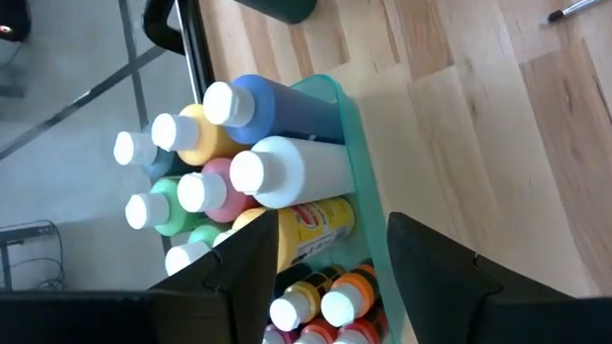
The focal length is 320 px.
Subtracting the depth of the surface at 103,92 from that of the surface at 49,229 gives 0.37 m.
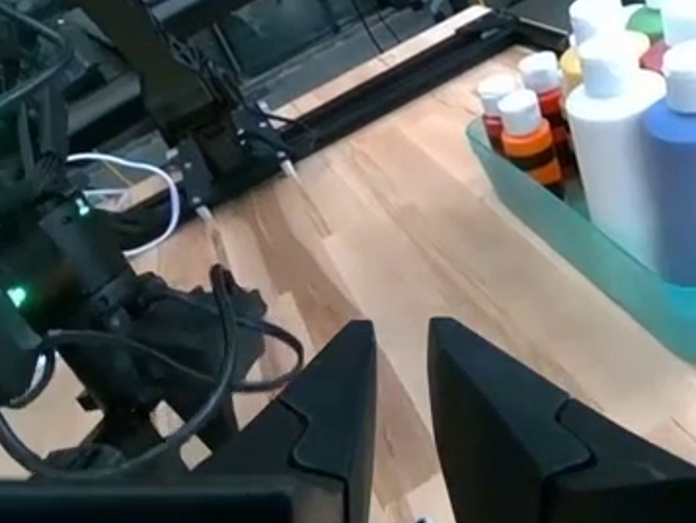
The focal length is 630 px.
Subtracting the depth of the surface at 121,293 from that of the surface at 562,293 gives 0.09 m.
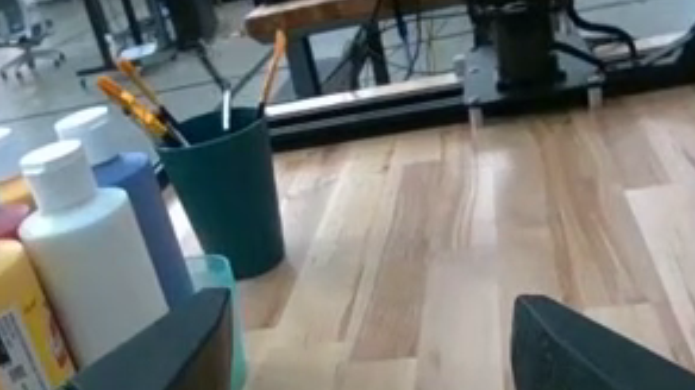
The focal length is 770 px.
Subtracting the depth of the surface at 198,376 from that of the surface at 348,246 gives 0.41 m.
